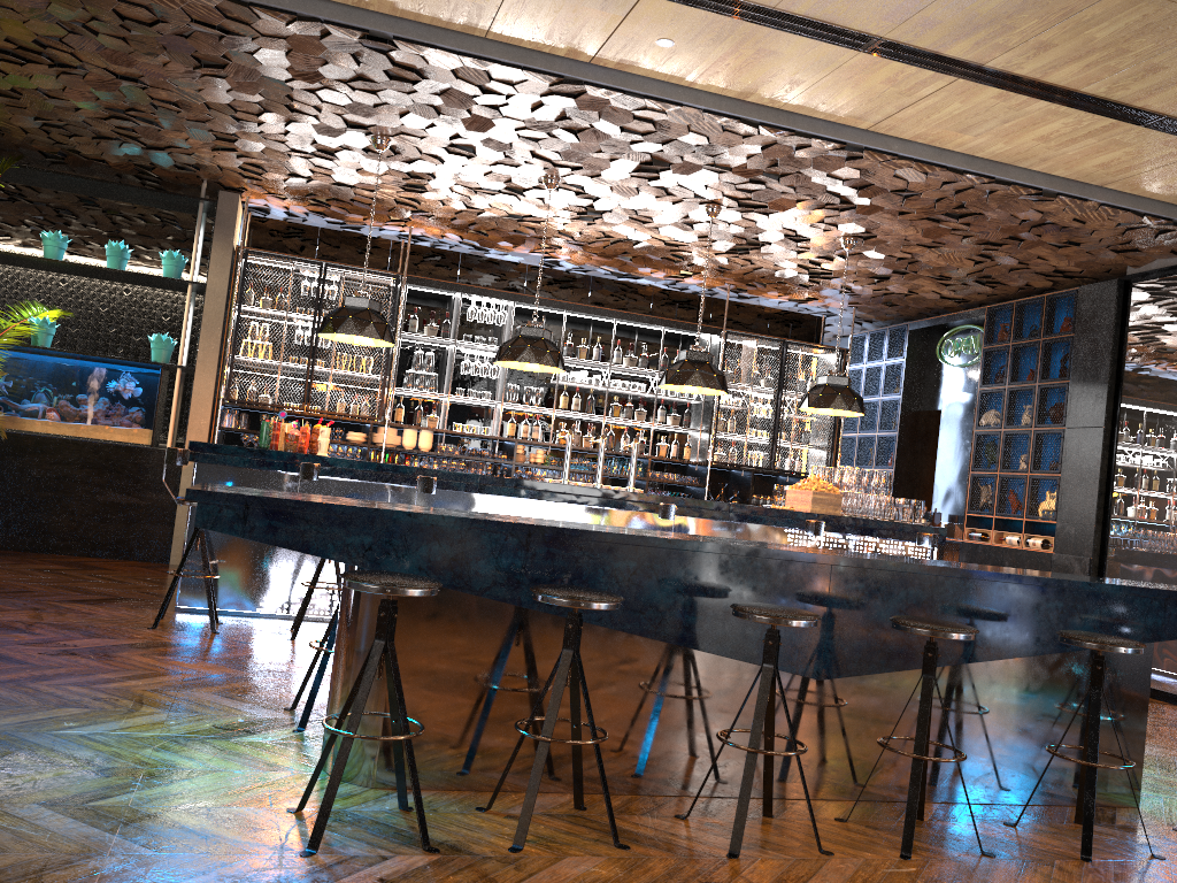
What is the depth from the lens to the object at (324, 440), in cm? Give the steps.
Edge pixels: (329, 421), (323, 456)
True size across the view ~ 25.4 cm
Apparent size = sqrt((329 - 323)**2 + (456 - 421)**2) = 36 px
Focal length ~ 1020 px
Distance = focal length * true size / apparent size = 1020 * 25.4 / 36 = 719.7 cm
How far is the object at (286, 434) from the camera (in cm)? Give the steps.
Edge pixels: (286, 411), (284, 451)
True size across the view ~ 29.1 cm
Apparent size = sqrt((286 - 284)**2 + (451 - 411)**2) = 40 px
Distance = focal length * true size / apparent size = 1020 * 29.1 / 40 = 742.0 cm
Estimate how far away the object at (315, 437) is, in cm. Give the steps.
Edge pixels: (319, 418), (313, 454)
True size across the view ~ 26.6 cm
Apparent size = sqrt((319 - 313)**2 + (454 - 418)**2) = 36 px
Distance = focal length * true size / apparent size = 1020 * 26.6 / 36 = 753.7 cm
